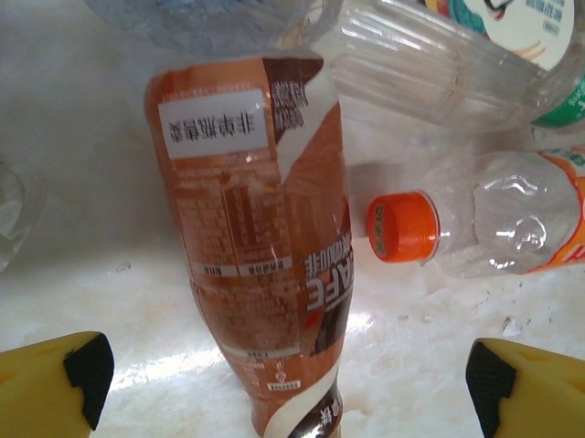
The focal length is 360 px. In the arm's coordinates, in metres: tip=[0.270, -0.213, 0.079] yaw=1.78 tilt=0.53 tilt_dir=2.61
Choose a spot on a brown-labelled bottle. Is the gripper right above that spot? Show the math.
Brown-labelled bottle: at (251, 256)
Where the gripper would land: (273, 335)
Error right in the picture: about -0.007 m
Error up in the picture: about 0.024 m
Picture right, in the arm's axes = (cos(yaw), sin(yaw)) = (cos(1.78), sin(1.78)) = (-0.208, 0.978)
Picture up, in the arm's axes = (-sin(yaw), cos(yaw)) = (-0.978, -0.208)
Move = error right * picture right + error up * picture up = -0.007 * (-0.208, 0.978) + 0.024 * (-0.978, -0.208) = (-0.022, -0.012) m
New position = tip + move = (0.270, -0.213) + (-0.022, -0.012) = (0.248, -0.225) m
Length of the move = sqrt((-0.022)^2 + (-0.012)^2) = 0.025 m
Lined up (within 0.02 m)? 0.025 >= 0.02, so no
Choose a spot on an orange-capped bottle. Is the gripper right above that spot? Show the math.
Orange-capped bottle: at (475, 229)
Where the gripper would land: (273, 335)
Error right in the picture: about 0.096 m
Error up in the picture: about 0.028 m
Picture right, in the arm's axes = (cos(yaw), sin(yaw)) = (cos(1.78), sin(1.78)) = (-0.208, 0.978)
Picture up, in the arm's axes = (-sin(yaw), cos(yaw)) = (-0.978, -0.208)
Move = error right * picture right + error up * picture up = 0.096 * (-0.208, 0.978) + 0.028 * (-0.978, -0.208) = (-0.047, 0.088) m
New position = tip + move = (0.270, -0.213) + (-0.047, 0.088) = (0.223, -0.125) m
Length of the move = sqrt((-0.047)^2 + 0.088^2) = 0.100 m
Lined up (within 0.02 m)? 0.100 >= 0.02, so no
